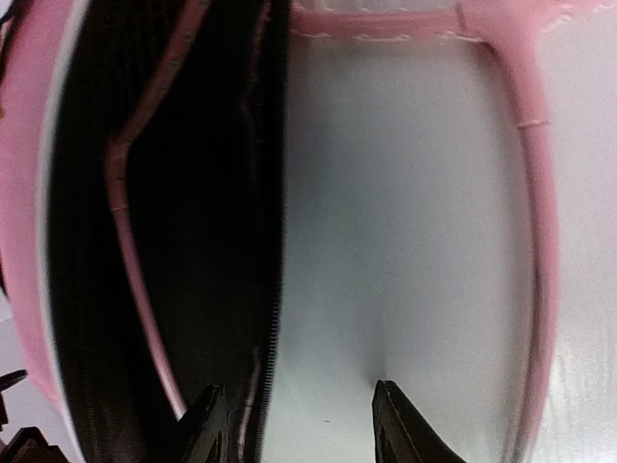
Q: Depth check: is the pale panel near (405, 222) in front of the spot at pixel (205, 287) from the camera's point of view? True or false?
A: True
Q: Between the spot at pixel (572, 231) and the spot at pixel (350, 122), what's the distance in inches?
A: 2.6 inches
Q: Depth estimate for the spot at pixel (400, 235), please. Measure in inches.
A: 3.4 inches
